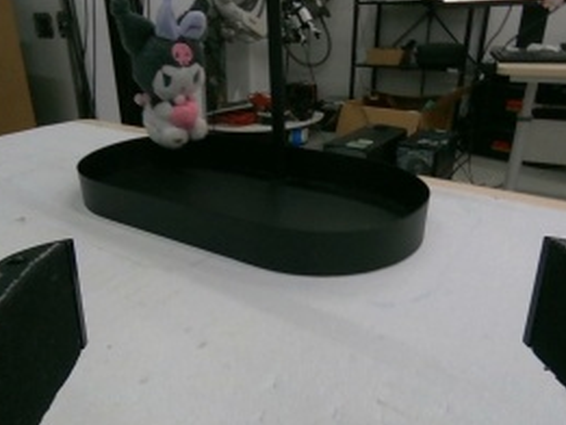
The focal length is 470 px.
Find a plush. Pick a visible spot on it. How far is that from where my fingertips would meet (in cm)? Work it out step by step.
Where the fingertips would meet: pixel (291, 265), depth: about 11.2 cm
Plush: pixel (163, 46), depth: about 39.5 cm
Ahead = object depth - fingertip depth = 39.5 - 11.2 = 28.3 cm
Right of the fingertips: about -8.4 cm
Down from the fingertips: about -16.7 cm
Straight-line distance = sqrt(ahead^2 + right^2 + down^2) = sqrt(28.3^2 + (-8.4)^2 + (-16.7)^2) = 33.9 cm
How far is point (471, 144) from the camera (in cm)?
265.9
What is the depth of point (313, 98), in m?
3.515
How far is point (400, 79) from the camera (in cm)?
312.4
